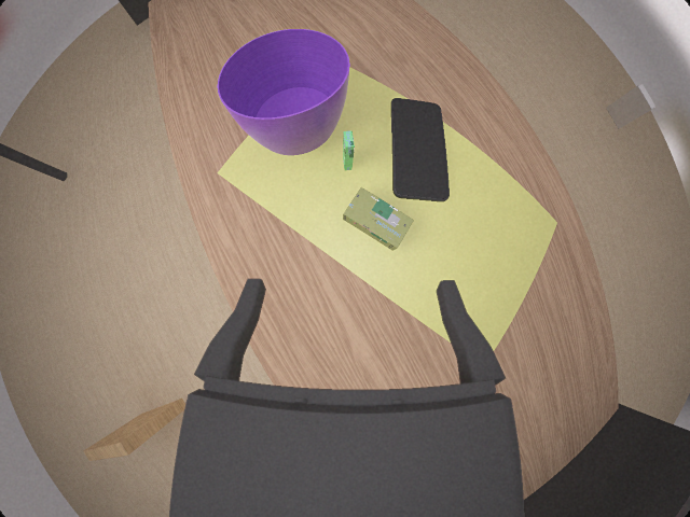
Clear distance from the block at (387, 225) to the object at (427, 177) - 0.8 in
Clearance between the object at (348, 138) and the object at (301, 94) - 0.7 in
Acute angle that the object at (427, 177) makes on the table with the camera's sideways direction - 88 degrees
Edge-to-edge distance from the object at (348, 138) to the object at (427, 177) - 1.9 in
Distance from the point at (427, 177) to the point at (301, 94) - 7.8 in
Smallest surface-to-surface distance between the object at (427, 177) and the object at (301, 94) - 2.7 in
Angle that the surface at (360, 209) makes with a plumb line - 90 degrees
